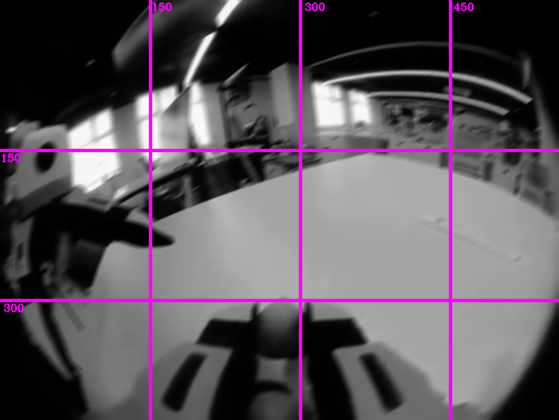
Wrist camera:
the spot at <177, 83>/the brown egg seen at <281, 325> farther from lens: the spot at <177, 83>
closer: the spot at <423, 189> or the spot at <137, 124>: the spot at <423, 189>
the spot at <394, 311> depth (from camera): 14 centimetres
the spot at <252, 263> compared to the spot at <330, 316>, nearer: the spot at <330, 316>
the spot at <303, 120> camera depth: 376 centimetres
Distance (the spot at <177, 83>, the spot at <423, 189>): 460 centimetres
